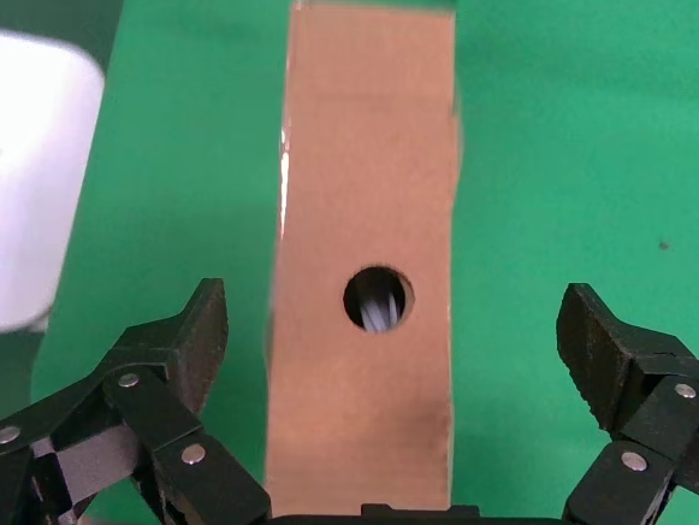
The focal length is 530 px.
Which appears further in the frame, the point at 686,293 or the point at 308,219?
the point at 686,293

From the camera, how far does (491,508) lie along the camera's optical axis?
0.371 m

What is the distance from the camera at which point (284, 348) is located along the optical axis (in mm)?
148

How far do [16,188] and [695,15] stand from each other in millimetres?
873

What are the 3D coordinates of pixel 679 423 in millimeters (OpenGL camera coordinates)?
(58, -28, -90)

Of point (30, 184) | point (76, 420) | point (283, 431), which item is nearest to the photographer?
point (76, 420)

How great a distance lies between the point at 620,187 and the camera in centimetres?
39.2

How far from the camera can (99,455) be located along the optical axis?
9.7cm

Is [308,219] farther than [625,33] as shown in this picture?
No

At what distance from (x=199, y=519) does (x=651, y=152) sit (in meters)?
0.425

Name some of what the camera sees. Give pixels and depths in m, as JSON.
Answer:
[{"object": "box", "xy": [366, 153], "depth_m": 0.152}]

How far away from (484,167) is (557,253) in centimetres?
8.5

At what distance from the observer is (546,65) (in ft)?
1.347

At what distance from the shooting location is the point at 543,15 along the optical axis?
1.373 feet

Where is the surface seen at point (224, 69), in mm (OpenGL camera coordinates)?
(-101, 156, -427)

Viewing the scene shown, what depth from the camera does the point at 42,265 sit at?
2.607 ft

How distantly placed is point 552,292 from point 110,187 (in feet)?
1.159

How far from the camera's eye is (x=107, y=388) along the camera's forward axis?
101mm
